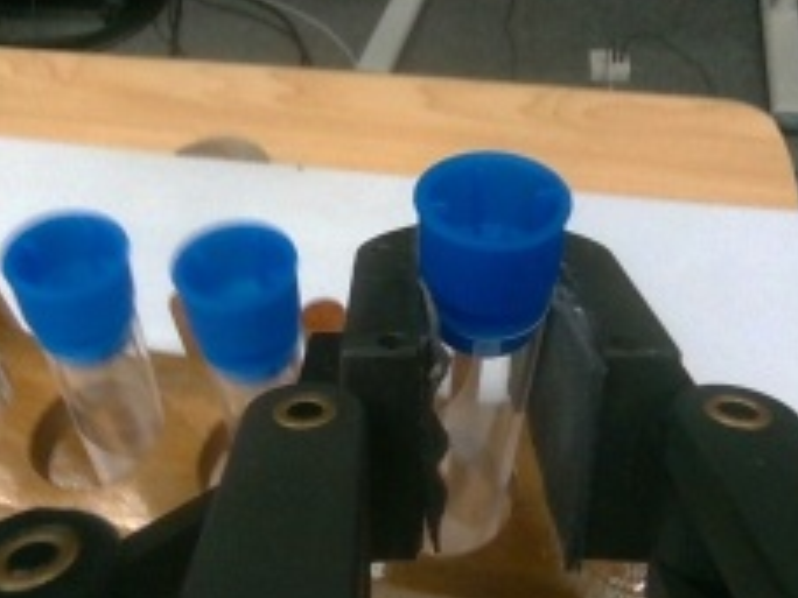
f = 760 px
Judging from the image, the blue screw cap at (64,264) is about 0.021 metres long.
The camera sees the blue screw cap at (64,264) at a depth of 0.105 metres.
